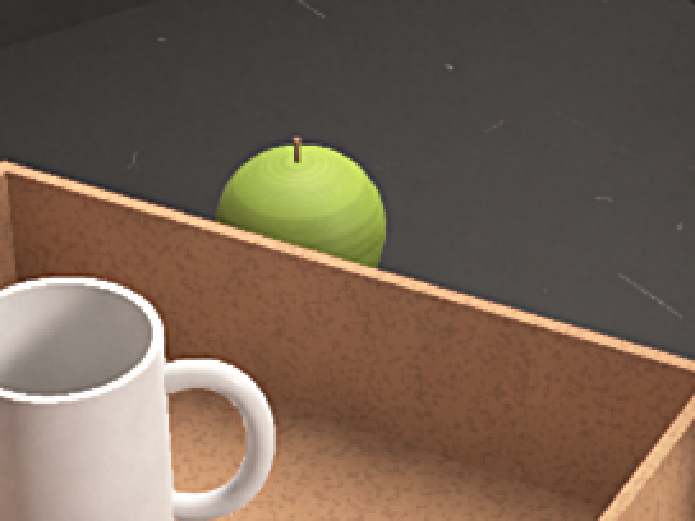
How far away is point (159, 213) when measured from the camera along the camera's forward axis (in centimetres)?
119.9

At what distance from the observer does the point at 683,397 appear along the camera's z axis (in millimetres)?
1118

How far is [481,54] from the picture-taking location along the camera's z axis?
4.707 feet

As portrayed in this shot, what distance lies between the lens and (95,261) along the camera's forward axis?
1.23 m

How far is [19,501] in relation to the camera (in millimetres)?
1086

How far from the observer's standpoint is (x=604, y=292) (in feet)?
4.20

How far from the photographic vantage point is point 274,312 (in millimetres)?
1194
